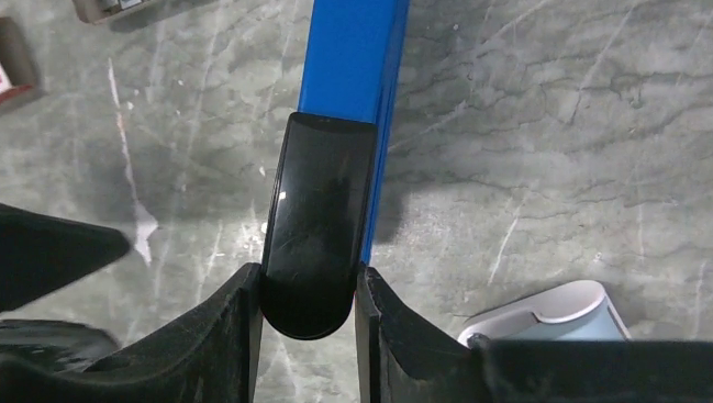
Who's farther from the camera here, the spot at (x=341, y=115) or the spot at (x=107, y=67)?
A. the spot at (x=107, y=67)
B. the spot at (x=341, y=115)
A

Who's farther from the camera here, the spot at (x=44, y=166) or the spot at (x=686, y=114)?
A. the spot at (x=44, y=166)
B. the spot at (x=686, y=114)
A

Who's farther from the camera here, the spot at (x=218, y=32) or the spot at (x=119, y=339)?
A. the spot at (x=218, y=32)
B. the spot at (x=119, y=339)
B

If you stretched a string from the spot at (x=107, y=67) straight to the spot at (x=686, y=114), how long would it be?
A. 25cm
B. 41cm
A

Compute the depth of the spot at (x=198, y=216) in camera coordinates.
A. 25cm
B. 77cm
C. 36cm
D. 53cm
A

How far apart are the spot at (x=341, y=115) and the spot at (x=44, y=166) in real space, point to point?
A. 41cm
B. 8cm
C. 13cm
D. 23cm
D

